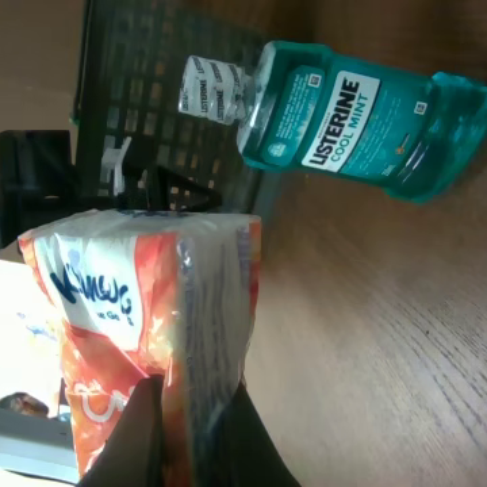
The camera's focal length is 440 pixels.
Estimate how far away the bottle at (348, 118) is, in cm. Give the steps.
True size ≈ 17.4 cm
Edges: (183, 83), (477, 146)
Size in the image = √((477 − 183)² + (146 − 83)²) = 301 px
Distance = focal length × true size / size in the image = 440 × 17.4 / 301 = 25.4 cm
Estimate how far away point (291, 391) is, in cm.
45.3
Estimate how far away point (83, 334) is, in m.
0.098
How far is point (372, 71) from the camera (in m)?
0.240
